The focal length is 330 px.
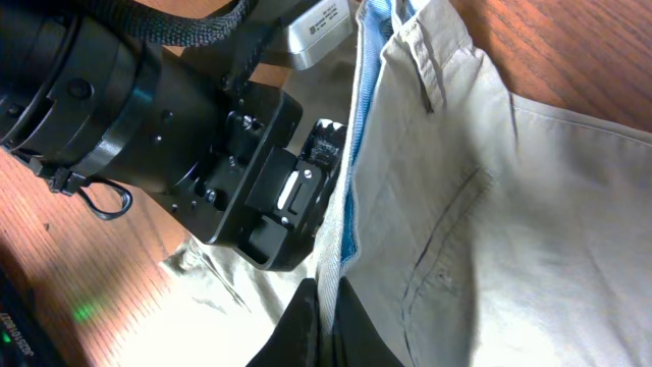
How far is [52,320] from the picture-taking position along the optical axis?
286mm

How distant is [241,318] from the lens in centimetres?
24.6

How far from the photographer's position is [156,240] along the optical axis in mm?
271

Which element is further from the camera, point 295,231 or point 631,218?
point 631,218

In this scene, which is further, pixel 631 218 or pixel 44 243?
pixel 44 243

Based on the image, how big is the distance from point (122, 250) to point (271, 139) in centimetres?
22.5

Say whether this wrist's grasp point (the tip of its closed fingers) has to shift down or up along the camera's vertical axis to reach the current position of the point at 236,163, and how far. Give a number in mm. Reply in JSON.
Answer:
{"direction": "up", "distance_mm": 42}

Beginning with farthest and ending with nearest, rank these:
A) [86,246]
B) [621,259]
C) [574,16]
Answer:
[86,246] > [574,16] > [621,259]

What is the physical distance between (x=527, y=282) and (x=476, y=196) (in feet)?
0.206

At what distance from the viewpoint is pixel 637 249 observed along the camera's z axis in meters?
0.199

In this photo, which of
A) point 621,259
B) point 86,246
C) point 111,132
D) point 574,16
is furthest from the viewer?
point 86,246

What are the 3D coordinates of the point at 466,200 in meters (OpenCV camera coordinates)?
(0.097, 0.012, 0.225)

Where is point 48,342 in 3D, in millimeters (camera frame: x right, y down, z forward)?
(-235, 137, 281)

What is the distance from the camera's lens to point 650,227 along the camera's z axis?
0.199 meters

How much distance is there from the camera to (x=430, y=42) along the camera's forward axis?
0.696ft

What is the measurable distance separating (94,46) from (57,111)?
0.022 meters

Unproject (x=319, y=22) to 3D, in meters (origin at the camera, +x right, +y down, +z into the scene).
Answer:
(-0.002, -0.074, 0.153)

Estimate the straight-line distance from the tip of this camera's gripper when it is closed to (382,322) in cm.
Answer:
14.9

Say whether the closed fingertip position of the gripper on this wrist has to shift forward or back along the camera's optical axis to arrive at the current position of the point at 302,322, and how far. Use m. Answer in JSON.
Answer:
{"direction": "back", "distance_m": 0.028}

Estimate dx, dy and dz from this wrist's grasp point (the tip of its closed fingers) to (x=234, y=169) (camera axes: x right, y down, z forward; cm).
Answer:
(-3.4, -4.0, 3.4)

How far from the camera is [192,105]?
127mm

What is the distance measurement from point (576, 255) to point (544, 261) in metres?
0.019

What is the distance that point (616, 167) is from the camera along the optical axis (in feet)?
0.675

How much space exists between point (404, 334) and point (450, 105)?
15.8 cm

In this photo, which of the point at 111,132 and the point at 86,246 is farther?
the point at 86,246

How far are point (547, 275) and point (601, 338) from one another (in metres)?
0.045

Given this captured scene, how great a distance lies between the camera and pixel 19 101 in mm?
91
